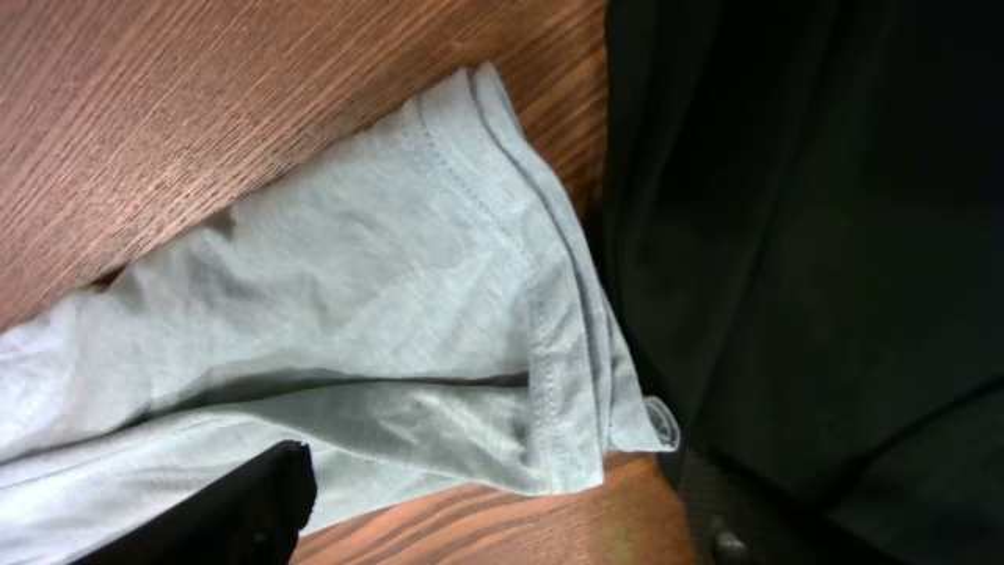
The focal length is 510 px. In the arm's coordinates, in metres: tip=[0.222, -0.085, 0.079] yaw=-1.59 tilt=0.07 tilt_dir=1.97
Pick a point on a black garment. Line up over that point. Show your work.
Black garment: at (803, 258)
Where the gripper would land: (514, 277)
Gap right in the image ~ 0.094 m
Gap up in the image ~ 0.008 m
Image right, in the arm's axes = (cos(yaw), sin(yaw)) = (cos(-1.59), sin(-1.59)) = (-0.019, -1.000)
Image up, in the arm's axes = (-sin(yaw), cos(yaw)) = (1.000, -0.019)
Move = gap right * image right + gap up * image up = 0.094 * (-0.019, -1.000) + 0.008 * (1.000, -0.019) = (0.006, -0.094) m
Goal = tip + move = (0.222, -0.085) + (0.006, -0.094) = (0.228, -0.179) m
Length of the move = sqrt(0.006**2 + (-0.094)**2) = 0.094 m
Lined up before moving (within 0.02 m)? 0.094 >= 0.02, so no
